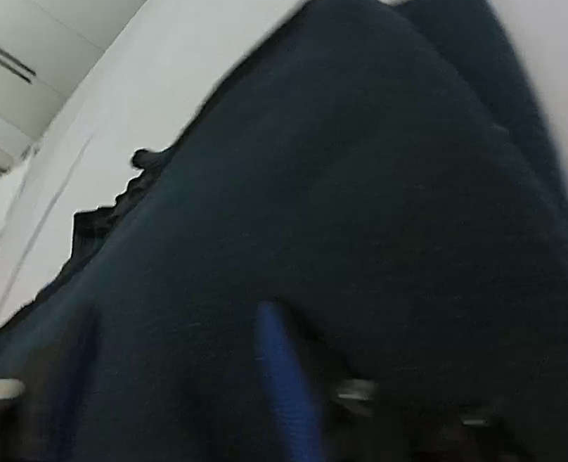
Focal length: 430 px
Query: Estimate the distance between the camera and the spot at pixel x=69, y=188. Answer in a sentence.
Result: The spot at pixel x=69, y=188 is at a depth of 53.6 centimeters.
Query: Estimate how far from the lens the spot at pixel x=457, y=296 is. Answer in a sentence.
Result: The camera sees the spot at pixel x=457, y=296 at a depth of 10.0 centimeters.
Query: Which has the larger distance to the camera, the spot at pixel x=11, y=428 or the spot at pixel x=252, y=390? Answer in a sentence.
Result: Of the spot at pixel x=11, y=428 and the spot at pixel x=252, y=390, the one sitting further away is the spot at pixel x=252, y=390.
Query: Distance of the spot at pixel x=443, y=255 from the lens? Answer in a sentence.
Result: From the lens, the spot at pixel x=443, y=255 is about 10.6 centimeters away.
